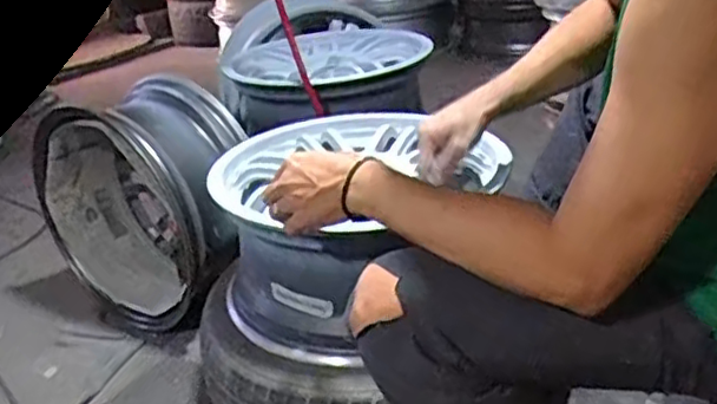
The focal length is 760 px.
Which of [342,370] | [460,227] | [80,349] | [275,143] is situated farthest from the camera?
[80,349]

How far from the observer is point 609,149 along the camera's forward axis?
547mm

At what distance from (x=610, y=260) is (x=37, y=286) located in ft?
4.211

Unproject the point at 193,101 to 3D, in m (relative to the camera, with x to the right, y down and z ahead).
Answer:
(-0.275, -0.168, 1.264)

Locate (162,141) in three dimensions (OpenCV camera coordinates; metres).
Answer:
(-0.325, -0.101, 1.255)

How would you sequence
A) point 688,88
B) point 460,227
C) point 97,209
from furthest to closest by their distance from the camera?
point 97,209 > point 460,227 > point 688,88

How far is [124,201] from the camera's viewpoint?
150.5 cm

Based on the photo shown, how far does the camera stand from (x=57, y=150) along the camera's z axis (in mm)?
1372

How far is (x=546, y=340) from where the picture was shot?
2.220 ft

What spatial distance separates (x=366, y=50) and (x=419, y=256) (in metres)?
0.864

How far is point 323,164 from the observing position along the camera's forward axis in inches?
30.67

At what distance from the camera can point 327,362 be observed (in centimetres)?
94.4

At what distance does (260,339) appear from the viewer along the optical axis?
1.006 meters

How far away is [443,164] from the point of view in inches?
35.89

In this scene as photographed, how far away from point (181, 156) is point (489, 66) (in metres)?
1.474

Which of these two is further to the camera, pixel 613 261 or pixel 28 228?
pixel 28 228

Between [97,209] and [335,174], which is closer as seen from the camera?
[335,174]

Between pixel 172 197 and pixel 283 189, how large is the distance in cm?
45.7

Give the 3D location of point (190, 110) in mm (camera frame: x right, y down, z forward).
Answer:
(-280, -152, 1260)

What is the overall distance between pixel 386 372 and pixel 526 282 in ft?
0.508

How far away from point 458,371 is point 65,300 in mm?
1057

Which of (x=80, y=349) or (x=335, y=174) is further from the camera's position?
(x=80, y=349)

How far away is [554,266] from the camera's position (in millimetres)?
616
